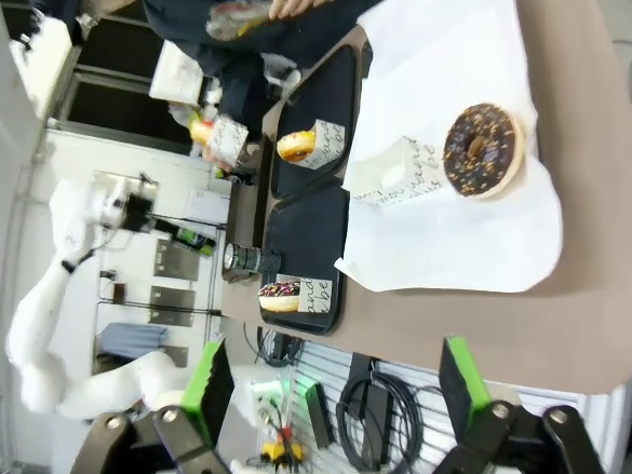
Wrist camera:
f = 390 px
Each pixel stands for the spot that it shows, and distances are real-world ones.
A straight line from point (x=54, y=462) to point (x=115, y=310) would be 161 cm long.
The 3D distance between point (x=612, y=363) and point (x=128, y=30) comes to 383 cm.
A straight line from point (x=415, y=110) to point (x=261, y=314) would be 57 cm long.
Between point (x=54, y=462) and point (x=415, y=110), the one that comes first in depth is point (x=415, y=110).
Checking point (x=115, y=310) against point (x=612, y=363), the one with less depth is point (x=612, y=363).
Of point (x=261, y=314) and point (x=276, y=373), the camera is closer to point (x=261, y=314).
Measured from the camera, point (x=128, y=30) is 292 cm away.
